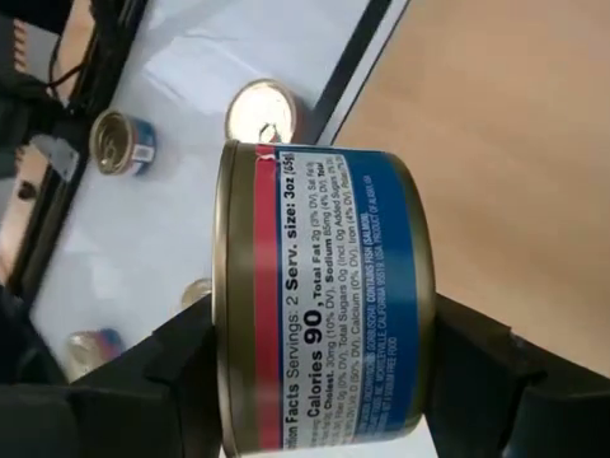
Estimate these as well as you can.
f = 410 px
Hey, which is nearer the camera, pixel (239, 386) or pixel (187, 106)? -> Pixel (239, 386).
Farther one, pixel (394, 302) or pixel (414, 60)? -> Pixel (414, 60).
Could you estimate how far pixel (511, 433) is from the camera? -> About 2.4 inches.
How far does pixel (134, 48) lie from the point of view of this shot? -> About 22.4 inches.
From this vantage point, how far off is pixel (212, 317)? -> About 3.1 inches.
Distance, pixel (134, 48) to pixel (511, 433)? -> About 25.2 inches.
